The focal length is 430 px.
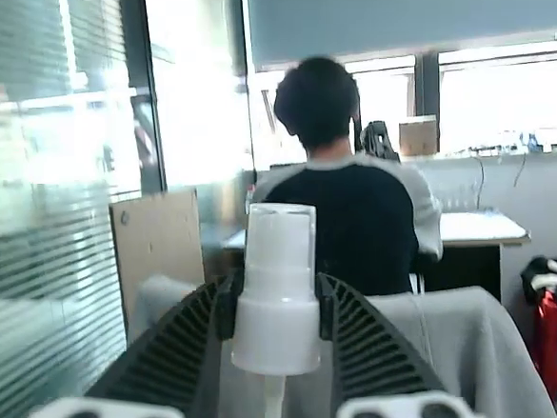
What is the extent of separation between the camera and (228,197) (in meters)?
1.706

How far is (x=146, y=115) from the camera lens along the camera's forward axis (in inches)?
48.12

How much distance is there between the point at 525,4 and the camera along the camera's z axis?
5.733 feet

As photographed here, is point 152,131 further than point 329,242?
Yes

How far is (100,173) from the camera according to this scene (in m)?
1.040

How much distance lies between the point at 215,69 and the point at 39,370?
118.0 cm

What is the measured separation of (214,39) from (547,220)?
1.665 meters

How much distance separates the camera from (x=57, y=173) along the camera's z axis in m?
0.918

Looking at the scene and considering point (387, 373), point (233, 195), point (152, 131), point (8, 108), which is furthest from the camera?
point (233, 195)

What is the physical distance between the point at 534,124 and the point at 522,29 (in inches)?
17.60

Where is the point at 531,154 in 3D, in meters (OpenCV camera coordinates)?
(1.163, -0.249, 1.936)

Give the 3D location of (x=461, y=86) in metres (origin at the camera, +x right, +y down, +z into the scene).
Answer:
(0.867, -0.583, 2.017)

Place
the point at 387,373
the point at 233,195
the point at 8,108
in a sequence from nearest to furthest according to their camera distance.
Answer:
the point at 387,373, the point at 8,108, the point at 233,195

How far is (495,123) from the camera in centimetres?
200.5

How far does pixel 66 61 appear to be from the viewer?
3.112 ft

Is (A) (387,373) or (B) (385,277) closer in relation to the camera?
(A) (387,373)

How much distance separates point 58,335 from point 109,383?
0.936 metres

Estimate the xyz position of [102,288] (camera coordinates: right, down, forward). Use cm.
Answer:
(-40.9, 18.6, 101.8)

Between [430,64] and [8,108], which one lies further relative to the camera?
[430,64]

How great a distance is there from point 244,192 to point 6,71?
1.119 meters

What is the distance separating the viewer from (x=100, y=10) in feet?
3.455

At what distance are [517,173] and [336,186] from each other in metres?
1.446

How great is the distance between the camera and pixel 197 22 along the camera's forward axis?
4.983 ft
